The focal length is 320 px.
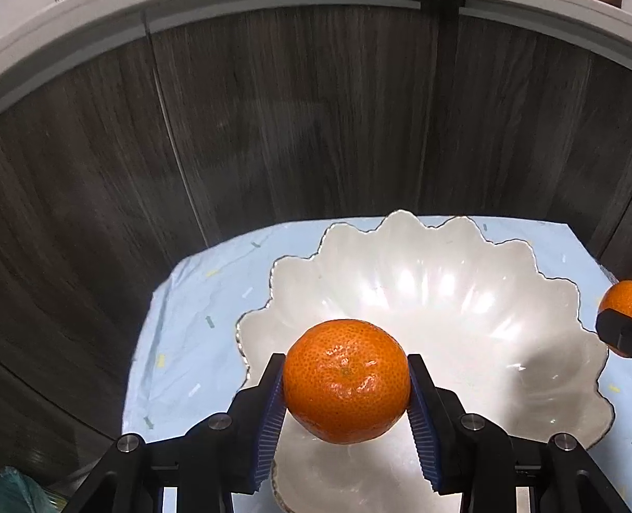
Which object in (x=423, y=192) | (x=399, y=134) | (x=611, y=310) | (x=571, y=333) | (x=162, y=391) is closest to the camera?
(x=611, y=310)

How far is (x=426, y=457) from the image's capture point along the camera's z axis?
0.07 metres

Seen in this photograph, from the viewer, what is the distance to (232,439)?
67 millimetres

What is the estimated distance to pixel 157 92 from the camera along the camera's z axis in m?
0.28

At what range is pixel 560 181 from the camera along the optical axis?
365 millimetres

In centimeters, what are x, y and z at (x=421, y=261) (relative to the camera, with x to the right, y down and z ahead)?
(9.8, 0.4, 28.8)

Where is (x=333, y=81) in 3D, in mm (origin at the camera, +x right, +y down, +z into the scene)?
(19, -240, 390)

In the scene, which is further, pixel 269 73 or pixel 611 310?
pixel 269 73

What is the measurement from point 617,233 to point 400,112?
39.9cm

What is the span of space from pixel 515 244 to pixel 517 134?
0.26 meters

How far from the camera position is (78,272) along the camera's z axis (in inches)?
12.61

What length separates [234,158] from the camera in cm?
38.1

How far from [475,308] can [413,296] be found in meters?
0.06

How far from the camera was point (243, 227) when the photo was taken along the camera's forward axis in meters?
0.45

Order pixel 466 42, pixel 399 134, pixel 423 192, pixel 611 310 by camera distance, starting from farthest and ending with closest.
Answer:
pixel 423 192
pixel 399 134
pixel 466 42
pixel 611 310

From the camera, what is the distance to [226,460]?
6.2 cm

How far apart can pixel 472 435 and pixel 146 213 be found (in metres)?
0.39

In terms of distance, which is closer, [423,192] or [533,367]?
[533,367]

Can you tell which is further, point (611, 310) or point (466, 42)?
point (466, 42)

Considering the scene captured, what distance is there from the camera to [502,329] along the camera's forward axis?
25.3 cm

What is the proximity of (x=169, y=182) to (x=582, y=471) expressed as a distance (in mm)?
407

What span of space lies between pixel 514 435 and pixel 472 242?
17.7 cm

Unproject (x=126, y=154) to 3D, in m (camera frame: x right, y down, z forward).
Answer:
(-0.209, -0.114, 0.294)
